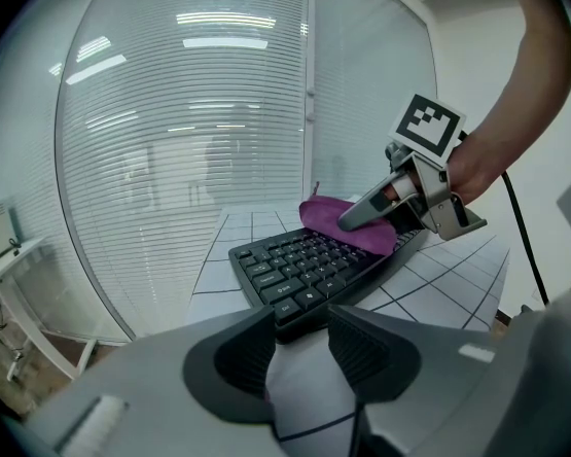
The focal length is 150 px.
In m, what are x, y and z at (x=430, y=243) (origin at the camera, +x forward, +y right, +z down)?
(0.238, 0.292, 0.030)

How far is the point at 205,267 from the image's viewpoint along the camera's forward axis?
0.202 m

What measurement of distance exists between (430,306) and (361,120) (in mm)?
793

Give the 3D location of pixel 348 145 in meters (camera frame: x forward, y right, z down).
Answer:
(0.625, 0.280, -0.382)

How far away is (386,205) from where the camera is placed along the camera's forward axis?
15.2 cm

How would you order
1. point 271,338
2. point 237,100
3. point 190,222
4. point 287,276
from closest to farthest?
point 271,338 → point 287,276 → point 237,100 → point 190,222

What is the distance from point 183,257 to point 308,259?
63.7cm

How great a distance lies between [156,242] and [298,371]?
71.4 centimetres

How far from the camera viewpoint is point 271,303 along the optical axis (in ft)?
0.398

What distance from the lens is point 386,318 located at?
60mm

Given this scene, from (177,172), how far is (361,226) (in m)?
0.609

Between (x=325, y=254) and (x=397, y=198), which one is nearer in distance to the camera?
(x=397, y=198)

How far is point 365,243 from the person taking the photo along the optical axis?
193 mm

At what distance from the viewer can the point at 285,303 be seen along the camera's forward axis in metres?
0.119

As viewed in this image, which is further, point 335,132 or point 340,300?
point 335,132

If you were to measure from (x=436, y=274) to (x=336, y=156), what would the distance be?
0.612m

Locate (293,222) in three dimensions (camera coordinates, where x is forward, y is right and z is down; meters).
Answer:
(0.356, 0.019, -0.013)

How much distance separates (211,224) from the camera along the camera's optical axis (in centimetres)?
59.0

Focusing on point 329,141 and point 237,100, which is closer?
point 237,100

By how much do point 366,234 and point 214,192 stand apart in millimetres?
538

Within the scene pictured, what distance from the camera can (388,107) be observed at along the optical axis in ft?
1.969

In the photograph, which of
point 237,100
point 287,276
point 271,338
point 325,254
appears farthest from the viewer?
point 237,100

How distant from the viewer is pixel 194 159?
1.616 ft
